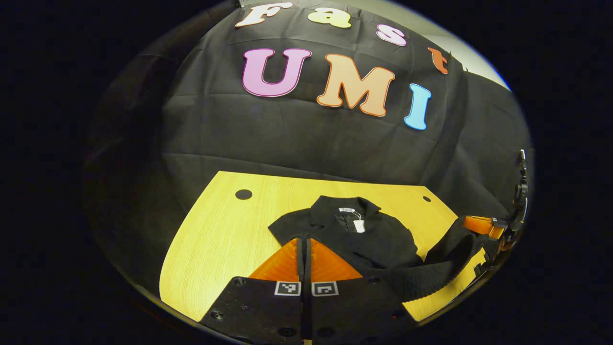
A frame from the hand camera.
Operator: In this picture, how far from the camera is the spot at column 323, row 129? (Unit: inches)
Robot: Estimated at 24.8 inches.
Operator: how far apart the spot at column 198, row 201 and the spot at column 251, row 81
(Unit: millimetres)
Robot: Approximately 573 millimetres.
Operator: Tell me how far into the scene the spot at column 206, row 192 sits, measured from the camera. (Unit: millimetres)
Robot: It's about 379 millimetres away.
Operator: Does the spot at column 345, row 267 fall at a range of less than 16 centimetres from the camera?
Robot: Yes
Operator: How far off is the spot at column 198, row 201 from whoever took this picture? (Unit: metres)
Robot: Its depth is about 0.334 metres.
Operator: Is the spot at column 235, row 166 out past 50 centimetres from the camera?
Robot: Yes
